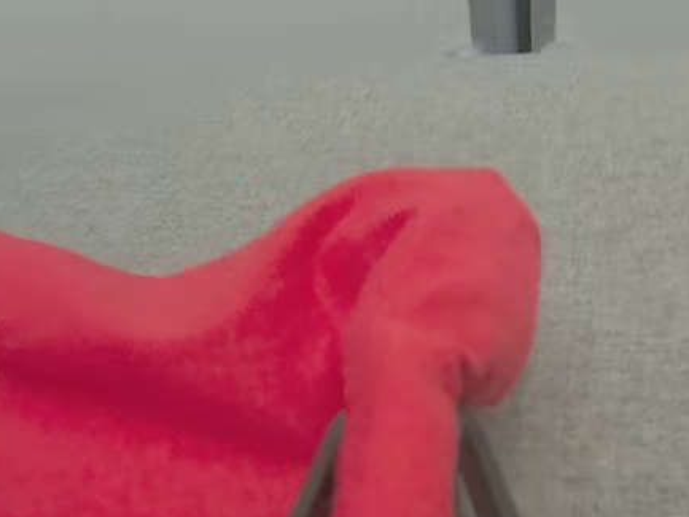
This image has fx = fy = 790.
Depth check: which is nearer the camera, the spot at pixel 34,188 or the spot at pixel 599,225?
the spot at pixel 599,225
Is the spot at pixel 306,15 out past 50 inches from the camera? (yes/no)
no
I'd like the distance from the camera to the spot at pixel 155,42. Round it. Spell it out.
twenty-eight inches
